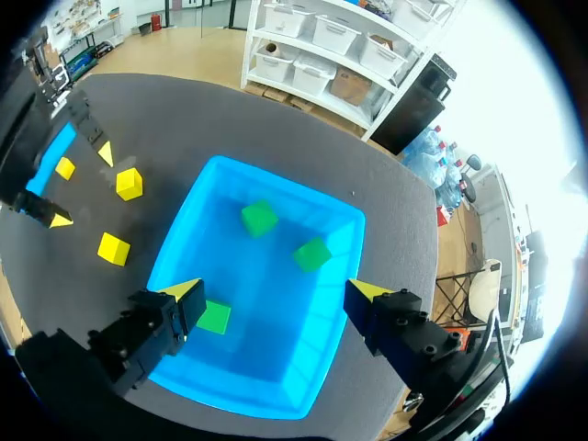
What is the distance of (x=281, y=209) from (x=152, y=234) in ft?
0.55

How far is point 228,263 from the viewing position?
21.0 centimetres

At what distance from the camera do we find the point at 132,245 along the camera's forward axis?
193 mm

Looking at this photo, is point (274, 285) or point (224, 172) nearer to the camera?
point (224, 172)

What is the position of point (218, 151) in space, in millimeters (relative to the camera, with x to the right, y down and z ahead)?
(-94, -94, 265)

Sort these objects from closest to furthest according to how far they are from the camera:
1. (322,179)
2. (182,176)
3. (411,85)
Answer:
(182,176)
(322,179)
(411,85)

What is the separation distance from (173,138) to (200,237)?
17.6 cm

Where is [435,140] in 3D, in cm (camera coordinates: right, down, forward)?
(113.2, -55.4, 102.9)

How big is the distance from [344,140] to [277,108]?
13.5 centimetres

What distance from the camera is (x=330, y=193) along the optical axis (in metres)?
0.28

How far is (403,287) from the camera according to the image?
0.822 feet

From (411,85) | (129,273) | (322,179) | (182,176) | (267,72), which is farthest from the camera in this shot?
(267,72)

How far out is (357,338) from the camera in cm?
20.8

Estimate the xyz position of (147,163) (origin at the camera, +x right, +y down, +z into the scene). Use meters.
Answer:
(-0.204, -0.078, 0.236)

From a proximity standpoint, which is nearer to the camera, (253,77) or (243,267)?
(243,267)

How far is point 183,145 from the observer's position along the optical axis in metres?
0.26

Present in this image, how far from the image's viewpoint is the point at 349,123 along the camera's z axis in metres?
1.44

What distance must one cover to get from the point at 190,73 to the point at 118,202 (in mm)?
1897

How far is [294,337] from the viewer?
192 mm

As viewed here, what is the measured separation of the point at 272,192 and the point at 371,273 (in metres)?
0.18

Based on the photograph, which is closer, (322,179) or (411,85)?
(322,179)

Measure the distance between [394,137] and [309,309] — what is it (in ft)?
5.16

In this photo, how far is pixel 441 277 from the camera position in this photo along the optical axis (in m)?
1.11
